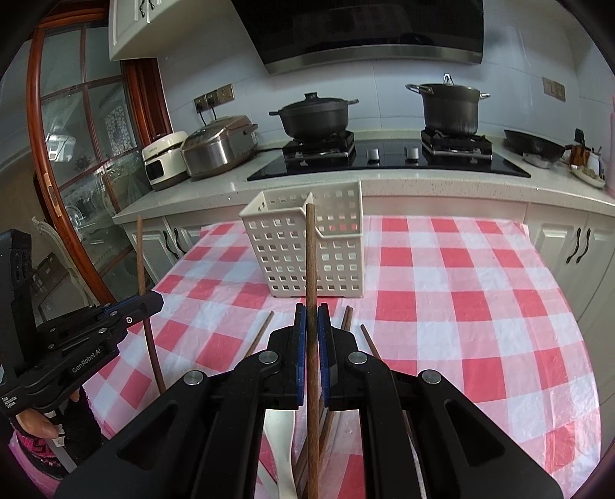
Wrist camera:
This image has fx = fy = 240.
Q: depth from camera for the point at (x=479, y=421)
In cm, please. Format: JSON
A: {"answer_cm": 4.1}
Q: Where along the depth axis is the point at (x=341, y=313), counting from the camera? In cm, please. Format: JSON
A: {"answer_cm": 31.8}
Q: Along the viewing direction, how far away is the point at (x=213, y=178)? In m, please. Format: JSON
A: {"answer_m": 0.813}
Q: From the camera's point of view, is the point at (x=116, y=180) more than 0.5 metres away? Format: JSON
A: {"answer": true}
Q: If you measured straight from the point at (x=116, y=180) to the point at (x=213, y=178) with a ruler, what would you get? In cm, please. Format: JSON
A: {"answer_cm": 93.2}
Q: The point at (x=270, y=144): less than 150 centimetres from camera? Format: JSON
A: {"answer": true}
